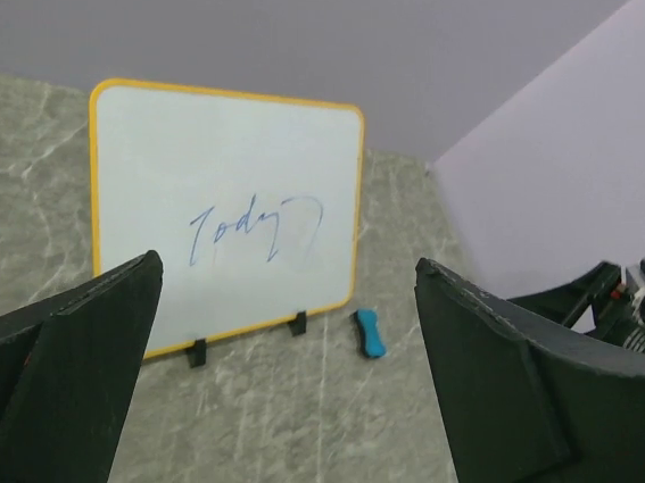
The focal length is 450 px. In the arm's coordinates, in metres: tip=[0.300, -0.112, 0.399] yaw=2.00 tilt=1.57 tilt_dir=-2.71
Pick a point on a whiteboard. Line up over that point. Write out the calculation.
Whiteboard: at (231, 182)
Where the gripper would land: (77, 459)
Error right in the picture ≈ 0.055 m
Error up in the picture ≈ 0.261 m
Picture right, in the arm's axes = (cos(yaw), sin(yaw)) = (cos(2.00), sin(2.00)) = (-0.416, 0.909)
Picture up, in the arm's axes = (-sin(yaw), cos(yaw)) = (-0.909, -0.416)
Move = error right × picture right + error up × picture up = 0.055 × (-0.416, 0.909) + 0.261 × (-0.909, -0.416) = (-0.260, -0.059) m
Goal = tip + move = (0.300, -0.112) + (-0.260, -0.059) = (0.040, -0.171) m
Distance to move = √((-0.260)² + (-0.059)²) = 0.267 m
Lined up before moving (within 0.02 m)? 0.267 ≥ 0.02, so no
